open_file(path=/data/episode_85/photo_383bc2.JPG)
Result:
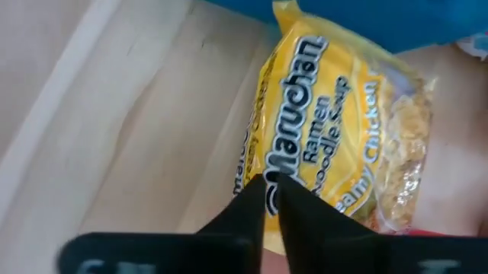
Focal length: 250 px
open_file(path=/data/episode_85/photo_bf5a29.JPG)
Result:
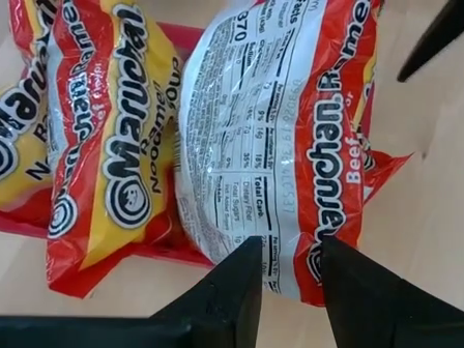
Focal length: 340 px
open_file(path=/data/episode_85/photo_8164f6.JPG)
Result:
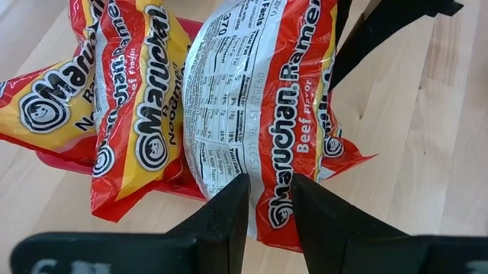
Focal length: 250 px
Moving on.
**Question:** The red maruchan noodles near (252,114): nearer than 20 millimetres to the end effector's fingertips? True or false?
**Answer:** false

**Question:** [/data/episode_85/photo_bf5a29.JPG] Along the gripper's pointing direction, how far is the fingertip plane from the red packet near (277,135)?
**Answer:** 10 millimetres

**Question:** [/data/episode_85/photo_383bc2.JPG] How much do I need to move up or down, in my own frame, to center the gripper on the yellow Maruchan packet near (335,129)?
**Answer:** 19 millimetres up

